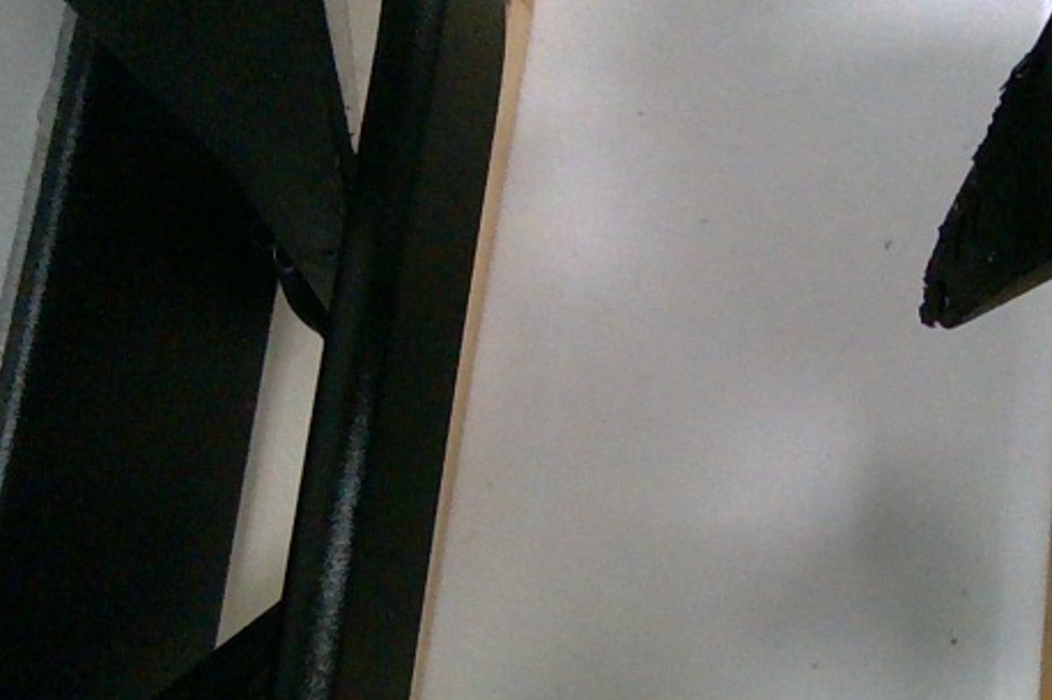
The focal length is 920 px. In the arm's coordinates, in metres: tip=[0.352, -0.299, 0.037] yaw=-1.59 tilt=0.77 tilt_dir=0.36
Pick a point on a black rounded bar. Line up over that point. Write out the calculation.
Black rounded bar: pixel (377, 377)
Where the gripper would land: (869, 544)
Offset right in the image ≈ -0.024 m
Offset up in the image ≈ 0.016 m
Image right, in the arm's axes = (cos(yaw), sin(yaw)) = (cos(-1.59), sin(-1.59)) = (-0.019, -1.000)
Image up, in the arm's axes = (-sin(yaw), cos(yaw)) = (1.000, -0.019)
Move = offset right × image right + offset up × image up = -0.024 × (-0.019, -1.000) + 0.016 × (1.000, -0.019) = (0.016, 0.024) m
New position = tip + move = (0.352, -0.299) + (0.016, 0.024) = (0.368, -0.275) m
Distance to move = √(0.016² + 0.024²) = 0.029 m
Lined up before moving (within 0.02 m)? 0.029 ≥ 0.02, so no
